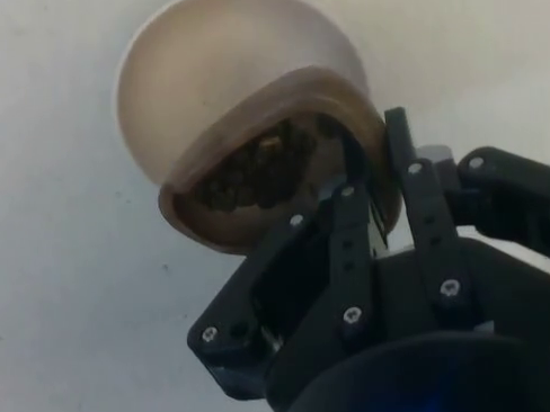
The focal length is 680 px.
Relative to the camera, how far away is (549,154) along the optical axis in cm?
39.3

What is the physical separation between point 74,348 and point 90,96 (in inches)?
7.62

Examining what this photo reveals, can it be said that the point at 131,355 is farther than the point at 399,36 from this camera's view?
Yes

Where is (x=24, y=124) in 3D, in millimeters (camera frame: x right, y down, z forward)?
(-138, -45, 388)

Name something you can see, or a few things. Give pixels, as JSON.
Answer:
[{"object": "coffee beans", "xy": [262, 169]}]

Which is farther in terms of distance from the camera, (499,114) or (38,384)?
(38,384)

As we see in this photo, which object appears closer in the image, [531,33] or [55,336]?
[531,33]

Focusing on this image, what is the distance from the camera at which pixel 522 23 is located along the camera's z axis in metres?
0.353

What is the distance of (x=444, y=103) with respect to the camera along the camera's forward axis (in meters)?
0.377

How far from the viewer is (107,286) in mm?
450

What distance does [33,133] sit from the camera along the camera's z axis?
0.391 m

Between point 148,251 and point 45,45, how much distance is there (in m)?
0.136

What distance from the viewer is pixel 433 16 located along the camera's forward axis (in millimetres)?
352

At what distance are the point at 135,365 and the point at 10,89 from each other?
0.697 ft

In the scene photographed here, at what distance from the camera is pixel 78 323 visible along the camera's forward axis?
46.8cm

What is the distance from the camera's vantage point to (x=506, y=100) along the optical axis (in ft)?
1.232

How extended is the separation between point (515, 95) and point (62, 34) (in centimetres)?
24.0

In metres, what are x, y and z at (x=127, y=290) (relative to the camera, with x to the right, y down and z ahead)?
(-0.097, 0.056, 0.452)
